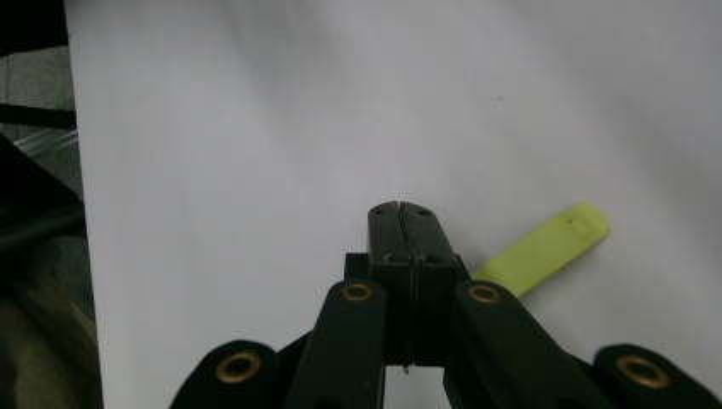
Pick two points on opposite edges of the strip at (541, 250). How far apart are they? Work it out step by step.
Physical size ≈ 1.3 cm
Endpoints: (529, 233), (556, 272)
Size in the image = √((556 − 529)² + (272 − 233)²) = 47 px
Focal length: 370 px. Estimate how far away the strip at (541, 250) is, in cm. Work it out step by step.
Distance = focal length × physical size / size in the image = 370 × 1.3 / 47 = 10.2 cm
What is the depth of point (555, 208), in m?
0.12
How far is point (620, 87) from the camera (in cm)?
13.3
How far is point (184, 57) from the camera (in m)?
0.18
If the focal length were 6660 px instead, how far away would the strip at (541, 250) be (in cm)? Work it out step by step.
Distance = focal length × physical size / size in the image = 6660 × 1.3 / 47 = 184.2 cm
